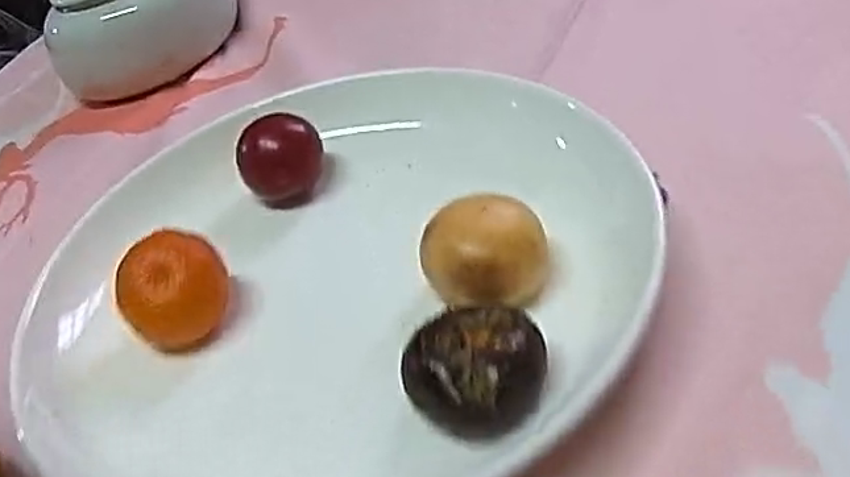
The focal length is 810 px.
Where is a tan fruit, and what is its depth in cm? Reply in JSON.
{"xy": [482, 248], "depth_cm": 27.6}
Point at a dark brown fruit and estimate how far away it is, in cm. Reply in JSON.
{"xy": [475, 369], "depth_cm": 24.0}
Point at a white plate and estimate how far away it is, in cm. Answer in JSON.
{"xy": [125, 444], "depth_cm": 26.5}
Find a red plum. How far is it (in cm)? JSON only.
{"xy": [278, 156], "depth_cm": 33.8}
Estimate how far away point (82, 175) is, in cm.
41.1
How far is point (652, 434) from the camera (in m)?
0.255
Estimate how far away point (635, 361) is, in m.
0.276
